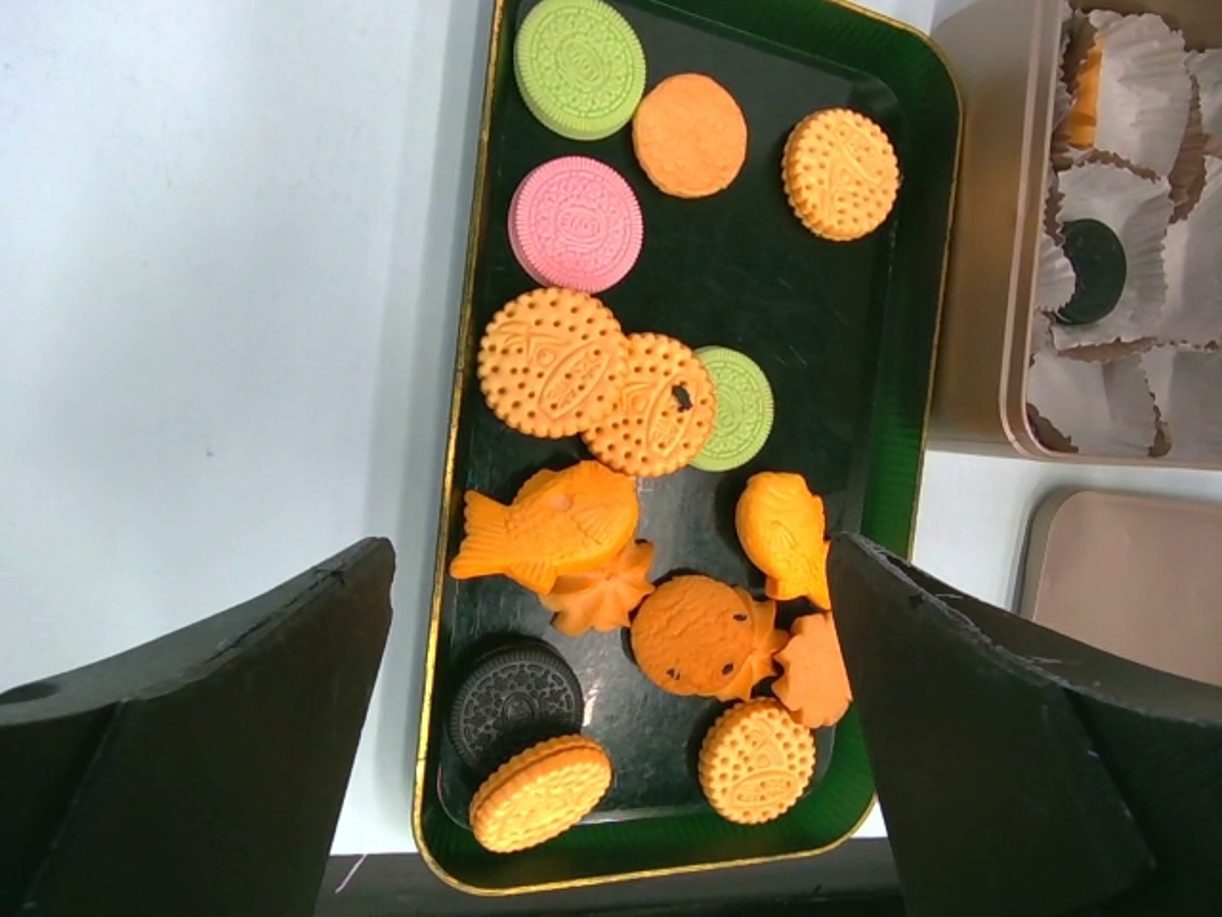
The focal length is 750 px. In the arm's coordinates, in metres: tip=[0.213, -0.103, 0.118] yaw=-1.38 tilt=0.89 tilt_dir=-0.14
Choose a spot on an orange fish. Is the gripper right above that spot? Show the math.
Orange fish: at (569, 516)
Spot straight below the gripper: (503, 506)
Gap right in the picture: about 0.019 m
Gap up in the picture: about -0.004 m
Picture right, in the arm's axes = (cos(yaw), sin(yaw)) = (cos(-1.38), sin(-1.38)) = (0.190, -0.982)
Picture up, in the arm's axes = (-sin(yaw), cos(yaw)) = (0.982, 0.190)
Move = gap right * picture right + gap up * picture up = 0.019 * (0.190, -0.982) + (-0.004) * (0.982, 0.190) = (0.000, -0.019) m
Goal = tip + move = (0.213, -0.103) + (0.000, -0.019) = (0.213, -0.122) m
Distance to move = sqrt(0.000^2 + (-0.019)^2) = 0.019 m
Lined up (within 0.02 m)? 0.019 < 0.02, so yes
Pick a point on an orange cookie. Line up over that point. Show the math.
Orange cookie: at (659, 425)
Spot straight below the gripper: (503, 506)
Gap right in the picture: about 0.052 m
Gap up in the picture: about 0.026 m
Picture right, in the arm's axes = (cos(yaw), sin(yaw)) = (cos(-1.38), sin(-1.38)) = (0.190, -0.982)
Picture up, in the arm's axes = (-sin(yaw), cos(yaw)) = (0.982, 0.190)
Move = gap right * picture right + gap up * picture up = 0.052 * (0.190, -0.982) + 0.026 * (0.982, 0.190) = (0.035, -0.046) m
Goal = tip + move = (0.213, -0.103) + (0.035, -0.046) = (0.248, -0.149) m
Distance to move = sqrt(0.035^2 + (-0.046)^2) = 0.058 m
Lined up already (within 0.02 m)? 0.058 >= 0.02, so no
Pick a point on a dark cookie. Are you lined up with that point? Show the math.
Dark cookie: at (520, 698)
Spot straight below the gripper: (503, 506)
Gap right in the picture: about 0.004 m
Gap up in the picture: about -0.064 m
Picture right, in the arm's axes = (cos(yaw), sin(yaw)) = (cos(-1.38), sin(-1.38)) = (0.190, -0.982)
Picture up, in the arm's axes = (-sin(yaw), cos(yaw)) = (0.982, 0.190)
Move = gap right * picture right + gap up * picture up = 0.004 * (0.190, -0.982) + (-0.064) * (0.982, 0.190) = (-0.062, -0.016) m
Goal = tip + move = (0.213, -0.103) + (-0.062, -0.016) = (0.151, -0.119) m
Distance to move = sqrt((-0.062)^2 + (-0.016)^2) = 0.064 m
Lined up (within 0.02 m)? 0.064 >= 0.02, so no
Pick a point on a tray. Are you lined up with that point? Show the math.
Tray: at (837, 319)
Spot straight below the gripper: (503, 506)
Gap right in the picture: about 0.137 m
Gap up in the picture: about 0.066 m
Picture right, in the arm's axes = (cos(yaw), sin(yaw)) = (cos(-1.38), sin(-1.38)) = (0.190, -0.982)
Picture up, in the arm's axes = (-sin(yaw), cos(yaw)) = (0.982, 0.190)
Move = gap right * picture right + gap up * picture up = 0.137 * (0.190, -0.982) + 0.066 * (0.982, 0.190) = (0.091, -0.122) m
Goal = tip + move = (0.213, -0.103) + (0.091, -0.122) = (0.304, -0.225) m
Distance to move = sqrt(0.091^2 + (-0.122)^2) = 0.152 m
Lined up (within 0.02 m)? 0.152 >= 0.02, so no
